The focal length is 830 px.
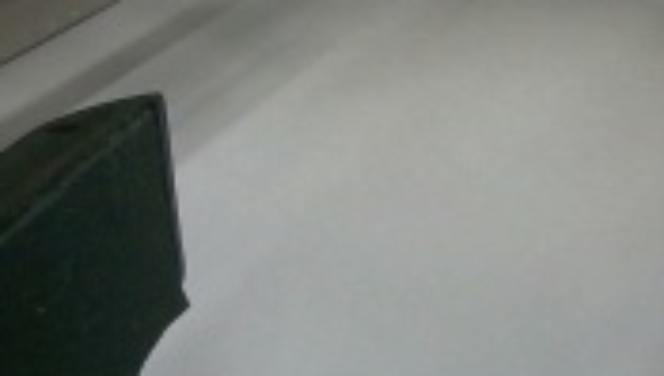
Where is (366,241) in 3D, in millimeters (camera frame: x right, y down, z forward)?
(9, 12, 202)

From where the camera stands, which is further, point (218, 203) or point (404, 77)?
point (404, 77)

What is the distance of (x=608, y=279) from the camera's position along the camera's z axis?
190mm

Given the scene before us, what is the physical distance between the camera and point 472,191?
0.213 meters

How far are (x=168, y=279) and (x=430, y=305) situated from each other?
0.346ft

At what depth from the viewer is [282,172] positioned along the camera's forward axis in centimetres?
22.1

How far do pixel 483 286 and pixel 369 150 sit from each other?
55 mm

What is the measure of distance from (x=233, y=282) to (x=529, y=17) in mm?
142

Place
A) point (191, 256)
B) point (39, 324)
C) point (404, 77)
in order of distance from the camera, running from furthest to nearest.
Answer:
1. point (404, 77)
2. point (191, 256)
3. point (39, 324)

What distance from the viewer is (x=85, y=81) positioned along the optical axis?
251 millimetres

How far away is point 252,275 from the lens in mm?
197

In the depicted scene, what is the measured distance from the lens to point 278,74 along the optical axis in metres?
0.252

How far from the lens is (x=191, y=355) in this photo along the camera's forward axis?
0.598 ft

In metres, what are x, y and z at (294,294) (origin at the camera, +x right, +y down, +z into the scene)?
(-0.007, 0.023, 0.192)

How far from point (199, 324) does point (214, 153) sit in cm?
5.4

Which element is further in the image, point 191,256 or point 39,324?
point 191,256

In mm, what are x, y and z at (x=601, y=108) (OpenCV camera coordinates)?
(80, -23, 236)

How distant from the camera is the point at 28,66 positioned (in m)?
0.257

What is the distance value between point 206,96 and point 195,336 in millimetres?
82

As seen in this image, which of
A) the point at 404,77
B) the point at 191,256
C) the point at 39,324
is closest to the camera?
the point at 39,324

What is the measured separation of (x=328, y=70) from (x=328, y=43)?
0.050ft

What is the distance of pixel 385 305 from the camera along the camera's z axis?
18.9 centimetres
